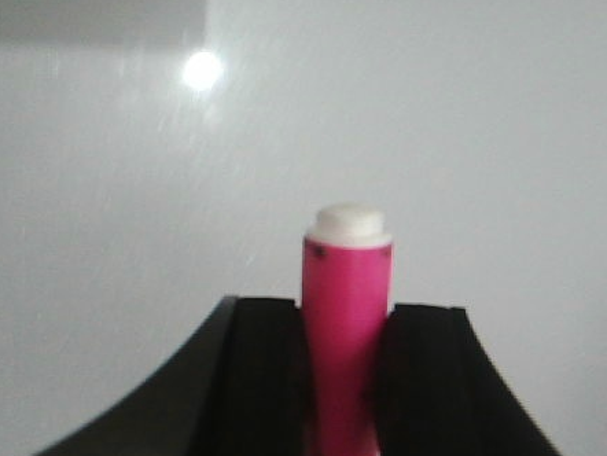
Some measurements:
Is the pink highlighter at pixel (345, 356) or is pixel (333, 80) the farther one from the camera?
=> pixel (333, 80)
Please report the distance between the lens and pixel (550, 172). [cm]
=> 25.1 cm
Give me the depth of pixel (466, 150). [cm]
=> 25.3 cm
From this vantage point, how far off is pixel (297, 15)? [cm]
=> 26.3 cm
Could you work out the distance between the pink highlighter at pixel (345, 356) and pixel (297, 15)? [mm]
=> 187 mm
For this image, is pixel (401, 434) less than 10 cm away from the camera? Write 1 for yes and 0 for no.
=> 1
